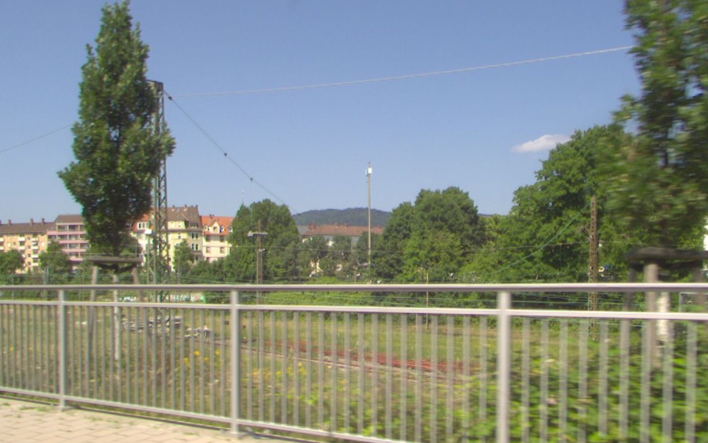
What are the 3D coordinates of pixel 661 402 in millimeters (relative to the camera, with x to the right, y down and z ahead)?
(2385, 1349, 4796)

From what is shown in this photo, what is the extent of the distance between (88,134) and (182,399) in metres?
3.62

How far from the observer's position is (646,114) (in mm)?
5271

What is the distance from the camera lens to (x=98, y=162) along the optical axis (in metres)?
8.50

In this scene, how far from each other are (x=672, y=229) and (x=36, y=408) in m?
6.59

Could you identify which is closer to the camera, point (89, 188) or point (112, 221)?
point (89, 188)

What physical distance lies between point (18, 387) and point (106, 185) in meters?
2.72

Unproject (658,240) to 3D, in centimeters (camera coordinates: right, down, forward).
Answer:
(258, 16, 539)

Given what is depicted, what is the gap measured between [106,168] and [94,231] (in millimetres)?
928

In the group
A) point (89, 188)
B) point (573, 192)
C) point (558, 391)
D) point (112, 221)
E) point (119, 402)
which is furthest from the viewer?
point (573, 192)

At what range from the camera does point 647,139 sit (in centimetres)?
520

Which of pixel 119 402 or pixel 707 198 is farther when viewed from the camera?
pixel 119 402

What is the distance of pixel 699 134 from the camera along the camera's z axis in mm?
4904

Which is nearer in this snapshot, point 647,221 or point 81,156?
point 647,221

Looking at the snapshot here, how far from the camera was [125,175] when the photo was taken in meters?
8.54

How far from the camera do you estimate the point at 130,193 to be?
8804 millimetres

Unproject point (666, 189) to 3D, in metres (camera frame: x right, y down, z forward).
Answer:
(2.51, -0.23, 5.14)

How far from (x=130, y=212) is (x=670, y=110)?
6.99 metres

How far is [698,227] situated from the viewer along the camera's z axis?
17.5 feet

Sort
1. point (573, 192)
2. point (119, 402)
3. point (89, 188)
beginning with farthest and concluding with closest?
point (573, 192)
point (89, 188)
point (119, 402)

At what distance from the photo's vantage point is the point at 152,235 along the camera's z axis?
85.7ft

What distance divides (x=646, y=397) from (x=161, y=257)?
24869 millimetres

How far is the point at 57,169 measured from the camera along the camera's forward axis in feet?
27.5
